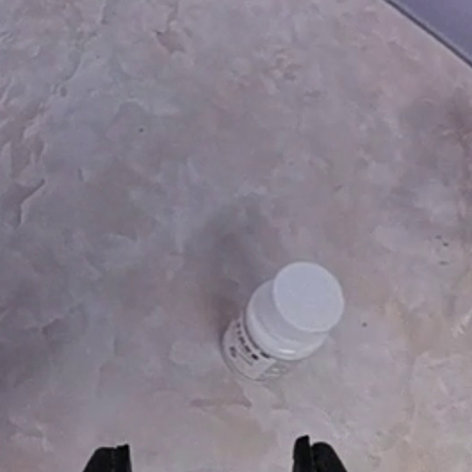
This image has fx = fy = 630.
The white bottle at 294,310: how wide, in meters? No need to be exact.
About 0.03m, judging by the image.
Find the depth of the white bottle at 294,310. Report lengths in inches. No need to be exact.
The depth is 9in.
